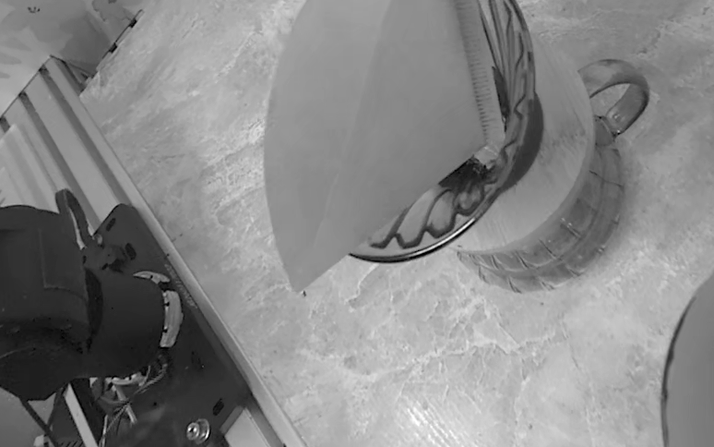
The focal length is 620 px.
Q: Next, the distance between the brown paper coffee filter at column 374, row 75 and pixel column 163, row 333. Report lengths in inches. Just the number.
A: 13.6
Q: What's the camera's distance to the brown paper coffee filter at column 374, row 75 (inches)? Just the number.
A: 7.1
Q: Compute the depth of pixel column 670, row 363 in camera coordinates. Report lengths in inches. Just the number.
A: 6.5
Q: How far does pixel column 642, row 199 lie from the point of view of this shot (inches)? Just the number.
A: 13.1
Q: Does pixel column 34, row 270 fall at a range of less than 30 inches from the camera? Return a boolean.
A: True
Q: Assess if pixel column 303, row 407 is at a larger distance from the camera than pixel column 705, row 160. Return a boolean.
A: True
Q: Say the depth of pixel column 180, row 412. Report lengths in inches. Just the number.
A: 18.5
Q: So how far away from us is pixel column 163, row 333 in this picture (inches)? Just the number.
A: 19.0
